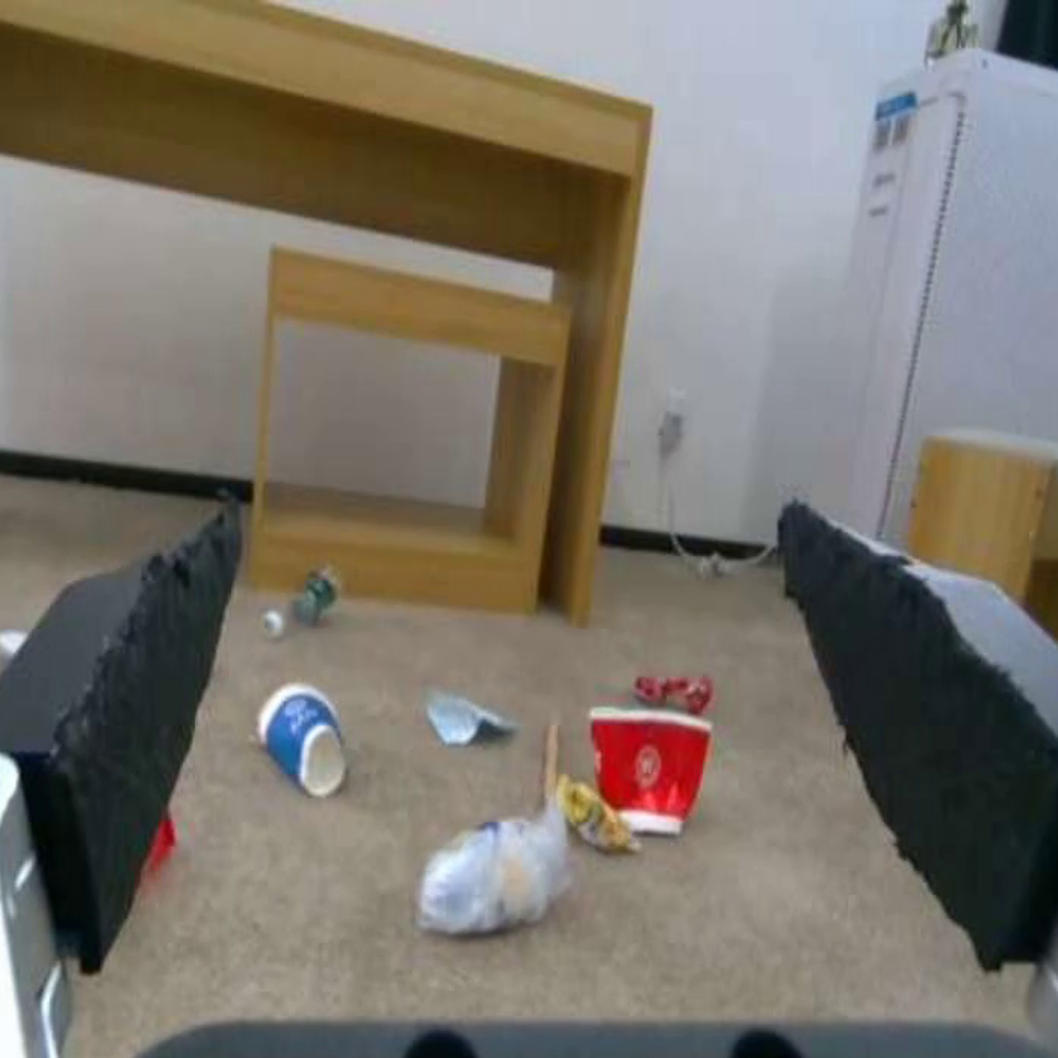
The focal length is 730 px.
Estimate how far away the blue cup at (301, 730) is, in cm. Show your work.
Real span ≈ 12.7 cm
Opposite edges: (273, 693), (341, 782)
Span in pixels = √((341 − 273)² + (782 − 693)²) = 112 px
Distance from the camera = focal length × real span ÷ span in pixels = 730 × 12.7 ÷ 112 = 82.8 cm
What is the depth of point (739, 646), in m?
1.584
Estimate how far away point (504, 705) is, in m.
1.134
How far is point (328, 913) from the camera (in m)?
0.684
